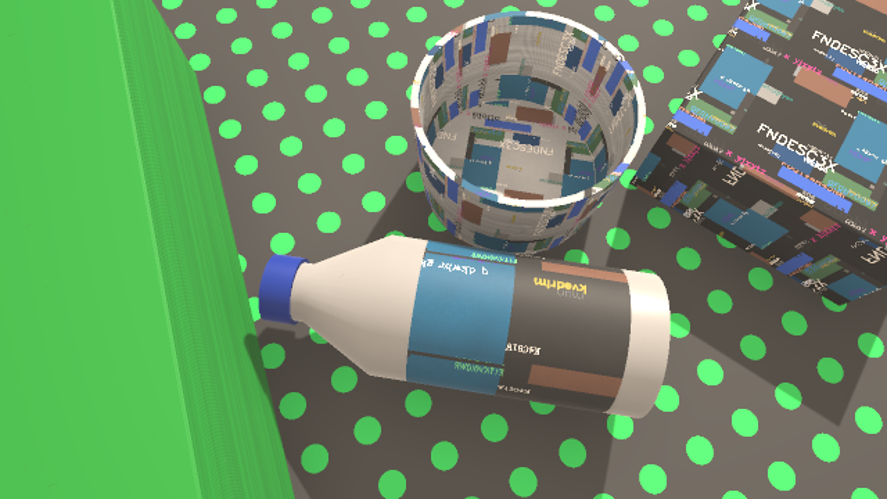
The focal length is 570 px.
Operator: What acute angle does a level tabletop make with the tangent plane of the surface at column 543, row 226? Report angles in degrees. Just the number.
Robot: 87
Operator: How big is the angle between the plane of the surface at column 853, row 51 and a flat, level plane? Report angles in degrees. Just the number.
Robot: 0
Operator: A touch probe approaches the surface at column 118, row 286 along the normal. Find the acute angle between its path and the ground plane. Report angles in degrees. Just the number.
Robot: 90
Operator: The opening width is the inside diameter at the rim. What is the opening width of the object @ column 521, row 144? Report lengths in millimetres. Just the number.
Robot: 97
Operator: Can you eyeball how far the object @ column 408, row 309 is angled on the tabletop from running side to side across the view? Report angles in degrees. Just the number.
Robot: 9
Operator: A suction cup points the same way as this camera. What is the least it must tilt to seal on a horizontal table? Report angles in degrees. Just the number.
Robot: 22
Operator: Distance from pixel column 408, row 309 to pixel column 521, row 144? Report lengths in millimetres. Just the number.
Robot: 135
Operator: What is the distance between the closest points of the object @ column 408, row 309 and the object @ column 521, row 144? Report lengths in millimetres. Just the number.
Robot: 10
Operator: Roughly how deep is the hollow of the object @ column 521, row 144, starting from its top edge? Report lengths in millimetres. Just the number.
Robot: 60
